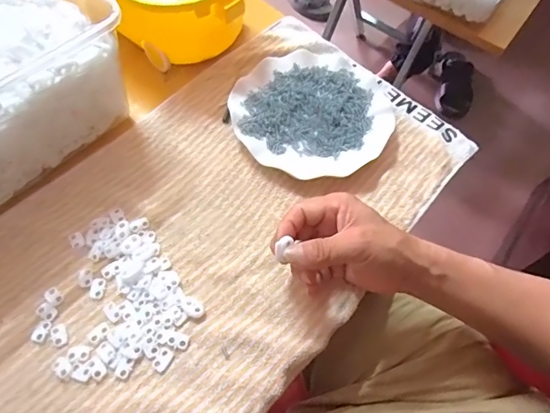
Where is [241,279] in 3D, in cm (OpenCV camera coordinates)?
(-3.2, 7.1, 41.3)

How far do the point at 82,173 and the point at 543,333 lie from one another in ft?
1.565

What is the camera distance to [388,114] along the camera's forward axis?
49.4cm

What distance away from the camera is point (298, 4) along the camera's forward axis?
54.03 inches

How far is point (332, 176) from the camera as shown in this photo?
451 millimetres

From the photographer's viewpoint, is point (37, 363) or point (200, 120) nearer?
point (37, 363)

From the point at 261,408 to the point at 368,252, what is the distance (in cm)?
16.5

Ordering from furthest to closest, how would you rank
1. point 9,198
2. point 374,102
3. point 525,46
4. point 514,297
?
point 525,46
point 374,102
point 9,198
point 514,297

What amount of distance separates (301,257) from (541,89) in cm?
142.4

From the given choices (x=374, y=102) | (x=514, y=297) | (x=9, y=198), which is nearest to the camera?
(x=514, y=297)

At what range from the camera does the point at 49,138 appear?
42.1 cm

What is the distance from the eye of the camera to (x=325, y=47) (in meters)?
0.558

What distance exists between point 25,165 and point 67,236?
3.13 inches

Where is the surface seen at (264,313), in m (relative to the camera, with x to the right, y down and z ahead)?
(-0.009, 0.101, 0.397)

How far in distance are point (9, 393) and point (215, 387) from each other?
169 millimetres

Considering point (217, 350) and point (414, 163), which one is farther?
point (414, 163)

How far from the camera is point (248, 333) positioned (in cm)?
38.5

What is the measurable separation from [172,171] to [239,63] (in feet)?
0.602

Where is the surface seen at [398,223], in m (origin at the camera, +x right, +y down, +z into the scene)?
(0.133, 0.018, 0.443)

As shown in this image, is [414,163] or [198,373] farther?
[414,163]

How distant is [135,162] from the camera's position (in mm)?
471

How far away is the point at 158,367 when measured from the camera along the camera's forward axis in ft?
1.222

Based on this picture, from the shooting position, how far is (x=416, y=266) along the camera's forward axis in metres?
0.344
